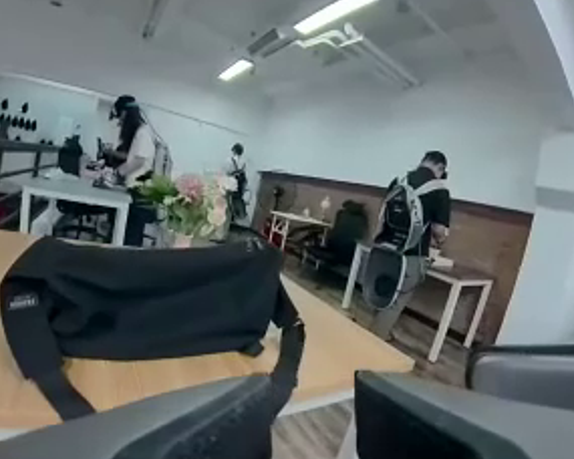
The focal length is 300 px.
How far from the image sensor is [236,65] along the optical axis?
14.581ft

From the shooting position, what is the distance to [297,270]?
4.20m

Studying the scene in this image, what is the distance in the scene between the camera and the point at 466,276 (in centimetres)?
229.9

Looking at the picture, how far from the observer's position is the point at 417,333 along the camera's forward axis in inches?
108.55

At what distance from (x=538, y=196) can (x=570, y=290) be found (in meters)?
0.83

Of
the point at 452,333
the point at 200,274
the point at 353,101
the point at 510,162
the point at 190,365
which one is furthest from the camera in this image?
the point at 353,101

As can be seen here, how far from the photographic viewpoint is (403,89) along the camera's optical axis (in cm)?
350.4

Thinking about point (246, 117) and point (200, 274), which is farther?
point (246, 117)

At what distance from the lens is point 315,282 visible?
12.393 ft

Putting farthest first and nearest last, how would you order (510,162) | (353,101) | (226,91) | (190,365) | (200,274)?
(226,91) → (353,101) → (510,162) → (200,274) → (190,365)

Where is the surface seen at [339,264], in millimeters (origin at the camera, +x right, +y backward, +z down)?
(672, -3847, 456)

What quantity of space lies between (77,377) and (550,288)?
2.90 m

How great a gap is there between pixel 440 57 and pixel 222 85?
170.08 inches

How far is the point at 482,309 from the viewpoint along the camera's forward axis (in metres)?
2.53

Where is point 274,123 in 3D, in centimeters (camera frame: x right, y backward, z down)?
(-25.4, -588.9, -211.8)

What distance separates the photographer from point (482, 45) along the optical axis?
257.9 cm

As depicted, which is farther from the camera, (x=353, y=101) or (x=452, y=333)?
(x=353, y=101)

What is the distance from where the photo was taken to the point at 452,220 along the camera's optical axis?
2.92 meters

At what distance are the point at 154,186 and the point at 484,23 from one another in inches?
133.76

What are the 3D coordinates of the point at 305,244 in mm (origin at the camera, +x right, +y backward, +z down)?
(254, -4249, 213)

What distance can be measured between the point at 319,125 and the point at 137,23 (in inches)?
154.63

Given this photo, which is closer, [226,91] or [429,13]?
[429,13]

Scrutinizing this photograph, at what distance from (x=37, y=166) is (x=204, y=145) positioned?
12.309ft
